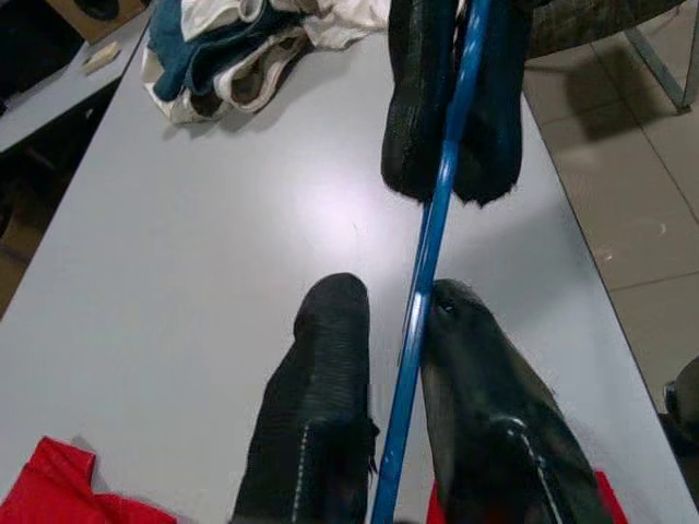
From this vantage point, how far off is the surface at (x=499, y=170)?
Options: 6.1 cm | 9.7 cm
9.7 cm
Estimate depth: the surface at (x=194, y=129).
Options: 60.6 cm | 211.4 cm | 32.5 cm | 113.2 cm
60.6 cm
Compute the depth of the surface at (x=176, y=504) in camera coordinates.
Options: 224.8 cm | 60.9 cm | 31.7 cm | 117.0 cm
31.7 cm
Tell me whether the surface at (x=465, y=130) is closer to the camera than the surface at (x=334, y=138).
Options: Yes | No
Yes
What's the range from the camera to the surface at (x=440, y=132)?
Options: 9.4 cm | 4.3 cm | 20.7 cm | 45.4 cm
9.4 cm
Looking at this photo, what's the depth of the surface at (x=226, y=79)?
Options: 52.4 cm | 106.8 cm
52.4 cm
